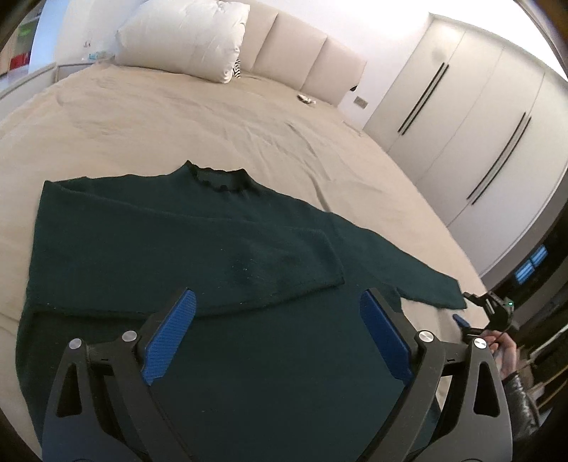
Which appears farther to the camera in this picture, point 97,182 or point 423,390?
point 97,182

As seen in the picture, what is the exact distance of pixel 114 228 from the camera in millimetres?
232

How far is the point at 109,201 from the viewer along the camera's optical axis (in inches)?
9.93

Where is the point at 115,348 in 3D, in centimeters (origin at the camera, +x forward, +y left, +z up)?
(5.7, 6.1, -4.4)

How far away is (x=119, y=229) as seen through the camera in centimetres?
23.6

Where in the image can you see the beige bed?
[178,117]

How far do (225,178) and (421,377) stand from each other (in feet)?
1.39

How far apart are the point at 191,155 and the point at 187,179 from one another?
11.4cm

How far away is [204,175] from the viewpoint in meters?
0.40

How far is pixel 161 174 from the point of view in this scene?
1.215ft

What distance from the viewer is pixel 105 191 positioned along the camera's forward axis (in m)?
0.26

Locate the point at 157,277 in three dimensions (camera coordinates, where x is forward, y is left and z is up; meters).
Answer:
(0.224, 0.139, -0.054)

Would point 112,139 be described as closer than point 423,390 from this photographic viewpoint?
No

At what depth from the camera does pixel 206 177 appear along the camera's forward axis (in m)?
0.40

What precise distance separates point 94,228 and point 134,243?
66mm

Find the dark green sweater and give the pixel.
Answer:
[178,249]

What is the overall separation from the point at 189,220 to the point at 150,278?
0.353ft

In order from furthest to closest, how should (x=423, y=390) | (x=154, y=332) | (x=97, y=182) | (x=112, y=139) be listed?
(x=112, y=139) > (x=97, y=182) > (x=154, y=332) > (x=423, y=390)

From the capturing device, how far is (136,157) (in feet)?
1.21
